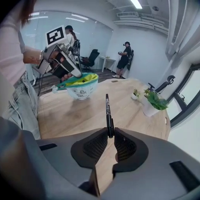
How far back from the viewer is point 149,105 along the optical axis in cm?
29.1

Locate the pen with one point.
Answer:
(108,111)

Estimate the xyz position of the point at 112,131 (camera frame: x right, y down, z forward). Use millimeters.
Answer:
(25, 63, 108)

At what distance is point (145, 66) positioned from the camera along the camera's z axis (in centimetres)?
183.7

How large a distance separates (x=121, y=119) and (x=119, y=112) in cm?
4.6

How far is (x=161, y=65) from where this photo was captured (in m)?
1.297

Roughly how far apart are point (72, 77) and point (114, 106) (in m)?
0.274

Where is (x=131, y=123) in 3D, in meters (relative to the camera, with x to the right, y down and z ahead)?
(0.165, 0.131, 0.278)

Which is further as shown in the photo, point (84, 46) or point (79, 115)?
point (84, 46)

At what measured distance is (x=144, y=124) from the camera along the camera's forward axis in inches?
10.99

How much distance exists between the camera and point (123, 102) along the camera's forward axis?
0.399m

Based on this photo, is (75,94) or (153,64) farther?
(153,64)

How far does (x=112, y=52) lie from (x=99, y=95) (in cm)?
360.8

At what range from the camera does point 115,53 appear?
8.747 ft

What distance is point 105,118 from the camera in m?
0.286

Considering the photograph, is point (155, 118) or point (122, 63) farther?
point (122, 63)

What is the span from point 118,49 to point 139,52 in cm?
114.0

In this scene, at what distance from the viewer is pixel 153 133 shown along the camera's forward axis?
0.235 meters
